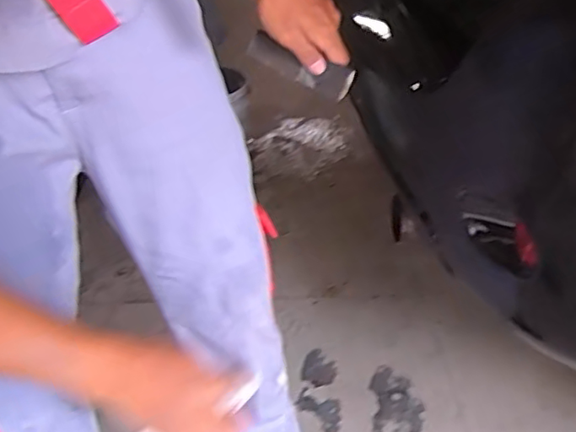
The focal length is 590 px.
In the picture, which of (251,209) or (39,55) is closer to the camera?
(39,55)

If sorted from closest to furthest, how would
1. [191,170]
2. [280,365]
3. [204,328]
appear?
[191,170], [204,328], [280,365]

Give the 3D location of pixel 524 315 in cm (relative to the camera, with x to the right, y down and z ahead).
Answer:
(23.5, 9.9, 59.7)

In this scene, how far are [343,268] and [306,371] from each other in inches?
15.86

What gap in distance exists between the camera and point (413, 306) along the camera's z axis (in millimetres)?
1434

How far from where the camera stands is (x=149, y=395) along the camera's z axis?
0.475 meters

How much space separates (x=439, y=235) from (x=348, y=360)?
66.3 centimetres

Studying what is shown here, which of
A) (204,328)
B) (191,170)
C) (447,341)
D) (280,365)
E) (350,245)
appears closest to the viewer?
(191,170)

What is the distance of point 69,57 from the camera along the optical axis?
18.90 inches

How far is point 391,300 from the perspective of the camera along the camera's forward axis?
4.774 ft

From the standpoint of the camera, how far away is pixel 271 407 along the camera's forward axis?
32.38 inches

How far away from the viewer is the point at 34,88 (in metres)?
0.500

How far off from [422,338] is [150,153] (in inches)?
36.99

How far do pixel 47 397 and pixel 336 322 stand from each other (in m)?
0.866

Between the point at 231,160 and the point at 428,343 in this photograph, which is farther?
the point at 428,343

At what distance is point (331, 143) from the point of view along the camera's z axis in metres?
2.277

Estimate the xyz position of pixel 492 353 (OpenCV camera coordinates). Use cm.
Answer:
(44.0, 29.5, 129.3)

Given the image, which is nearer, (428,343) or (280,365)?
(280,365)

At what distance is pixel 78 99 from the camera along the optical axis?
0.523m

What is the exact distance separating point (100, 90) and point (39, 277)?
18.9 centimetres

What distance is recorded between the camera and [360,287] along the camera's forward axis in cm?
151.3

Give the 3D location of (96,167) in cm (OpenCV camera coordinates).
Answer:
(-18.9, -4.8, 57.4)

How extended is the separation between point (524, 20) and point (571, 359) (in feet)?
1.080
